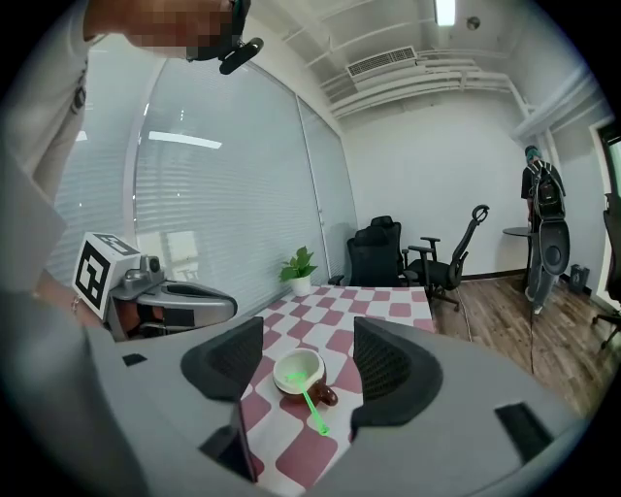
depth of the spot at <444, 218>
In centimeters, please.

154.3 cm.

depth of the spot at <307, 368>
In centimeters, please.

24.8 cm.

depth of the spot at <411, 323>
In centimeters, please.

33.4 cm.

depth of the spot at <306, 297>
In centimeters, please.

65.0 cm.

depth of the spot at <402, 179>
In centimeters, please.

176.8 cm.

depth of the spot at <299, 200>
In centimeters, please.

95.5 cm.

